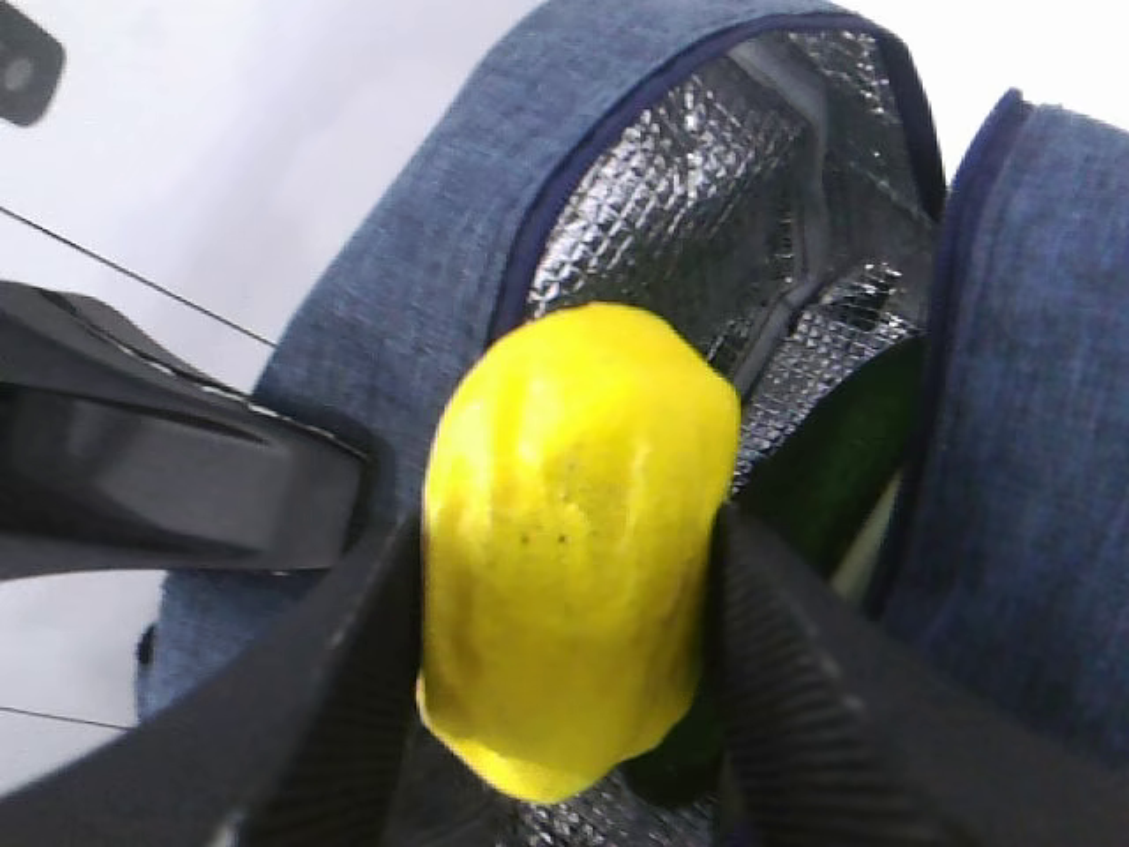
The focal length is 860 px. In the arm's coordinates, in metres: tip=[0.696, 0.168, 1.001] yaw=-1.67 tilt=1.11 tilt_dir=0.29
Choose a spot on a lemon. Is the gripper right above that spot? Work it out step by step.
Lemon: at (574, 549)
Going straight down, the gripper lands at: (560, 572)
Gap right in the image ≈ 0.014 m
Gap up in the image ≈ -0.005 m (measured in the arm's xy plane; from this camera angle, the point appears above the landing spot)
Image right, in the arm's axes = (cos(yaw), sin(yaw)) = (cos(-1.67), sin(-1.67)) = (-0.099, -0.995)
Image up, in the arm's axes = (-sin(yaw), cos(yaw)) = (0.995, -0.099)
Move = gap right * image right + gap up * image up = 0.014 * (-0.099, -0.995) + (-0.005) * (0.995, -0.099) = (-0.006, -0.013) m
Target = tip + move = (0.696, 0.168) + (-0.006, -0.013) = (0.690, 0.155) m
Length of the move = sqrt((-0.006)^2 + (-0.013)^2) = 0.014 m
Lined up (within 0.02 m)? 0.014 < 0.02, so yes
